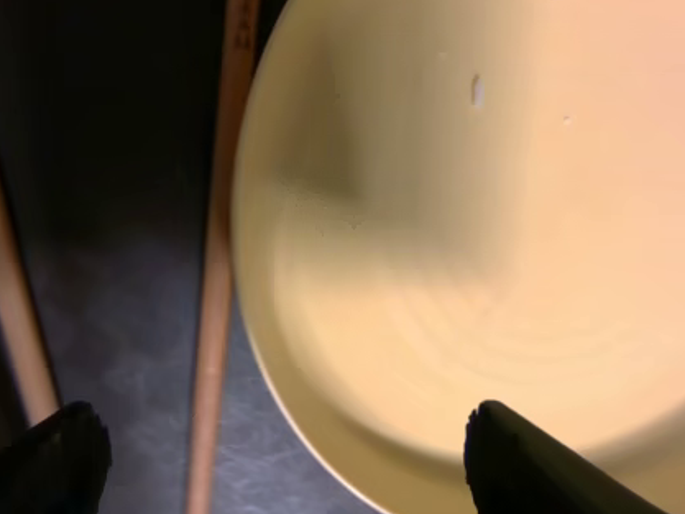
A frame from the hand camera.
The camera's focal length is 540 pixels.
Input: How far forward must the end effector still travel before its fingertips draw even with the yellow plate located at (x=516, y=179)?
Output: 59mm
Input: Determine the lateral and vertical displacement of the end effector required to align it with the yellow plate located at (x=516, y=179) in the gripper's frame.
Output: right: 62mm / up: 27mm
